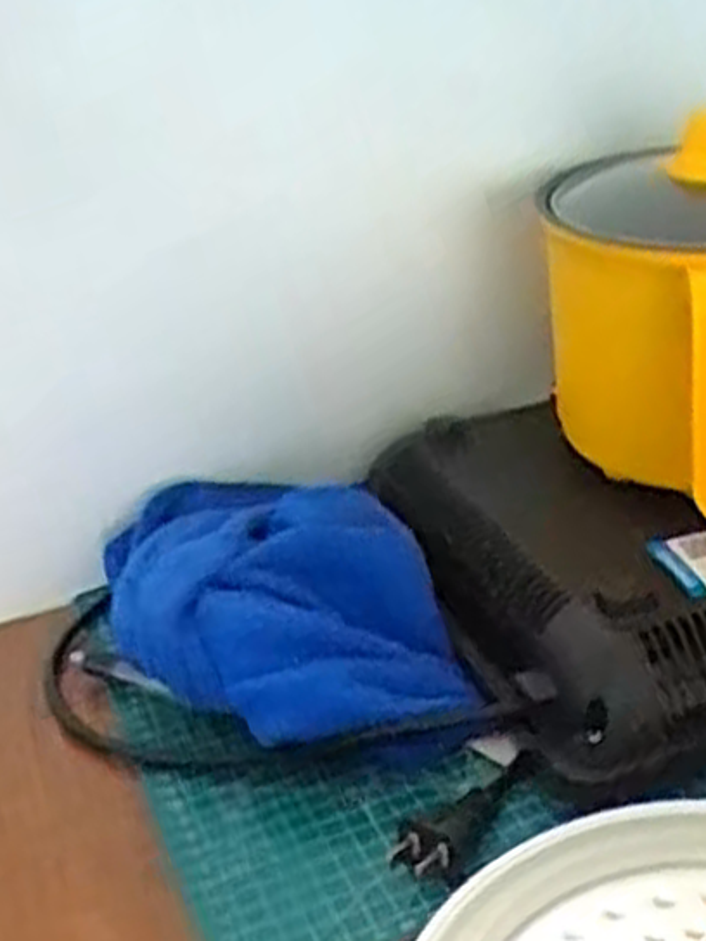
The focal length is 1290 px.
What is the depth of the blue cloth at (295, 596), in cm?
57.8
